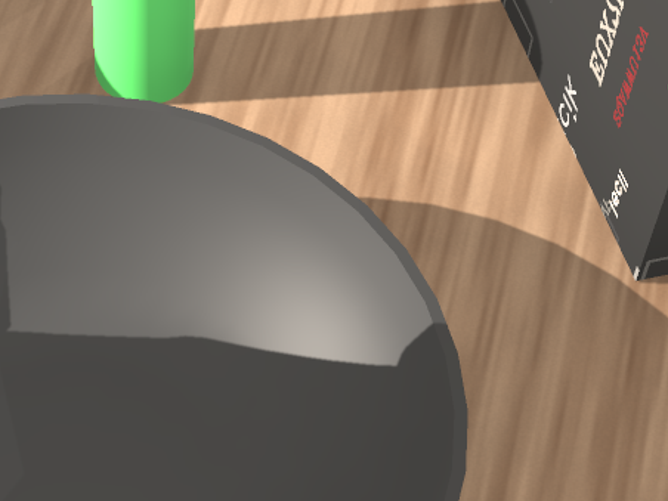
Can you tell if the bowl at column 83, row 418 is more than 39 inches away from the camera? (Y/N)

N.

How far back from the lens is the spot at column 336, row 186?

17.7 inches.

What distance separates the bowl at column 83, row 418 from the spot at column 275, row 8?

5.9 inches.

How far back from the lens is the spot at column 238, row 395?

17.9 inches.

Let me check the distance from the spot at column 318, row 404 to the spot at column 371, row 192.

3.1 inches.

